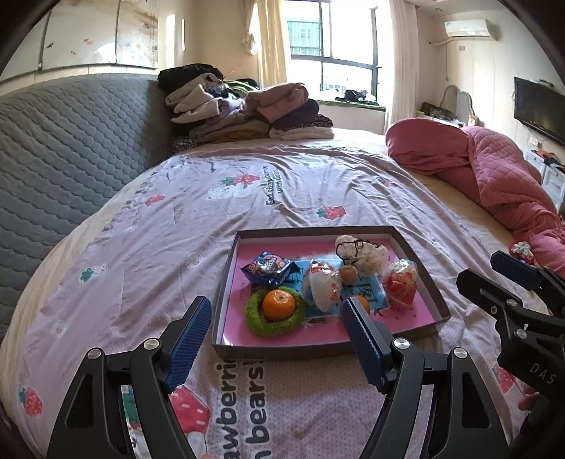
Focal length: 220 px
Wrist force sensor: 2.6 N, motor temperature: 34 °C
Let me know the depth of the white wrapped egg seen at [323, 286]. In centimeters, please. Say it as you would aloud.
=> twenty-five centimetres
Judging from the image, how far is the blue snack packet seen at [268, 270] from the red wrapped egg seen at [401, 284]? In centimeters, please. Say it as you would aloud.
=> eighteen centimetres
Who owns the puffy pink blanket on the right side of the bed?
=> I can't tell who owns it from a photo.
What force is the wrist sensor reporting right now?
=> The wrist force sensor reads 2.6 N.
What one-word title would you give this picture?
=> Bedroom
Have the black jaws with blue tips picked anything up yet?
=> No, they look empty.
